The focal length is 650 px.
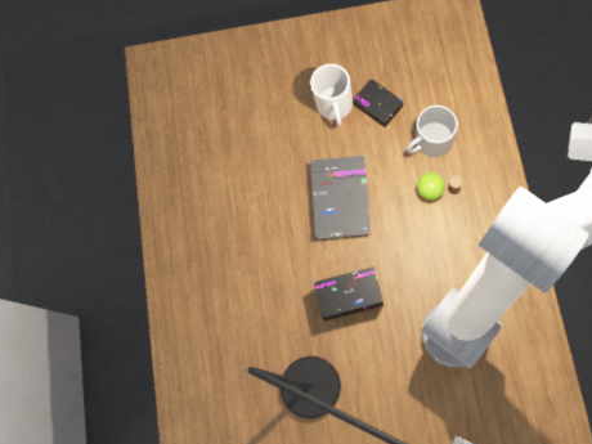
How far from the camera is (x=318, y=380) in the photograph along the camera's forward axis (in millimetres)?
1367

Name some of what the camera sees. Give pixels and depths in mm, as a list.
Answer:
- mug (332, 86): 1543 mm
- box (379, 103): 1491 mm

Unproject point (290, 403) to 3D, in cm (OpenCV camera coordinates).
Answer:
(-1.1, 37.5, 136.4)

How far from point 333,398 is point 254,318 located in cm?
24.5

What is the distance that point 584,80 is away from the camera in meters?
2.093

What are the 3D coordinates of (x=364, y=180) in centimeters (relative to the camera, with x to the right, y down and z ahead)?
(15.4, -9.2, 144.8)

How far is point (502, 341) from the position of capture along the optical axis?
1.345m

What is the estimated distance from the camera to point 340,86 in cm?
153.6

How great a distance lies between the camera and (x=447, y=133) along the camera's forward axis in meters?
1.475

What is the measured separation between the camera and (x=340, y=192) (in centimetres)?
144.9

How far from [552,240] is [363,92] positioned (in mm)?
761

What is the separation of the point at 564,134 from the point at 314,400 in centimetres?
146.7

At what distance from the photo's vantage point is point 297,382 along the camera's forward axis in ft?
4.195

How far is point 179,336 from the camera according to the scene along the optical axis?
145.3 cm

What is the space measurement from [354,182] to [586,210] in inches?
24.85
